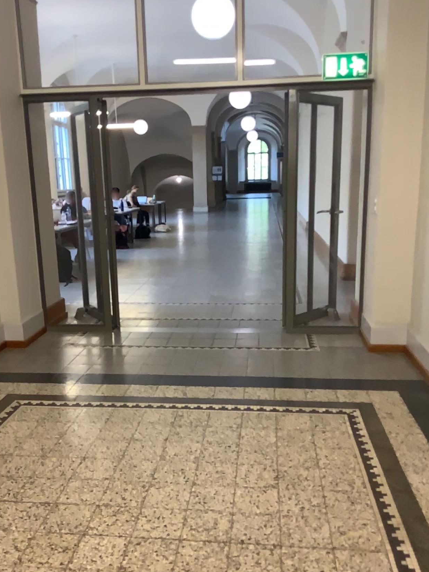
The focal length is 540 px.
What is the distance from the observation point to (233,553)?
2.10 m

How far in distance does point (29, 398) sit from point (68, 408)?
34 centimetres

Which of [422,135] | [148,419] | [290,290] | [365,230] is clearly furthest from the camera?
[290,290]

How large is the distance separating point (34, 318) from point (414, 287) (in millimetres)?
3278

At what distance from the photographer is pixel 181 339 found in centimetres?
473

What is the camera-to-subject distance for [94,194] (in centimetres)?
498

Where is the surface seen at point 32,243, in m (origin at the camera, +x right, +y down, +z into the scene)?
(-1.65, -0.38, 4.89)

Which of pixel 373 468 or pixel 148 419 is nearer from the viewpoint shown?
pixel 373 468

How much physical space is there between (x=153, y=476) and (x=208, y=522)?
0.45 metres

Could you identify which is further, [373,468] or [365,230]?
[365,230]

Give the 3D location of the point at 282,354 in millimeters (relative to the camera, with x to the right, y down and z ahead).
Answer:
(547, 551, 4361)

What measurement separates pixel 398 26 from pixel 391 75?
0.33 metres

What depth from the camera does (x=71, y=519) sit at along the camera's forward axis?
230cm

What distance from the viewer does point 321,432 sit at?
3.06 meters

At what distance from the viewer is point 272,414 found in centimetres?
331

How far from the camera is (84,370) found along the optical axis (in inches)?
160

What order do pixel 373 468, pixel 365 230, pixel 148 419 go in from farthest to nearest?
1. pixel 365 230
2. pixel 148 419
3. pixel 373 468

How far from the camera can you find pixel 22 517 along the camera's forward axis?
2325mm

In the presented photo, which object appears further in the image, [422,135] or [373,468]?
[422,135]

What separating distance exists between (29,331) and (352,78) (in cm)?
352

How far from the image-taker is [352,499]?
244cm

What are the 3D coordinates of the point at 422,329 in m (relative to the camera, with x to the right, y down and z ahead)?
(1.54, 0.32, 4.05)

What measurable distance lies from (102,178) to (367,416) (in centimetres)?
312
